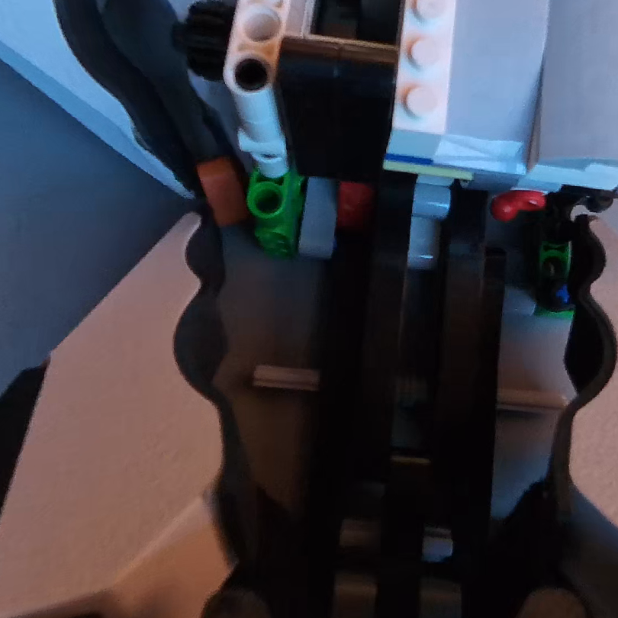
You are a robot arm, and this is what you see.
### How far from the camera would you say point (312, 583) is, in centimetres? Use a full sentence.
Point (312, 583) lies at roughly 13.1 cm from the camera.

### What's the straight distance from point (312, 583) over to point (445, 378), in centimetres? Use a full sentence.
The vector from point (312, 583) to point (445, 378) has a length of 5.1 cm.

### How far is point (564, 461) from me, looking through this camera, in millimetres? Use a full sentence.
From the lens, point (564, 461) is about 71 mm away.

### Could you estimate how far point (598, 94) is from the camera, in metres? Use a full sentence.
Point (598, 94) sits 0.089 m from the camera.

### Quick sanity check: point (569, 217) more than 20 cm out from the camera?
No.

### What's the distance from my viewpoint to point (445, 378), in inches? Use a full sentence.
Looking through the camera, point (445, 378) is about 4.7 in away.

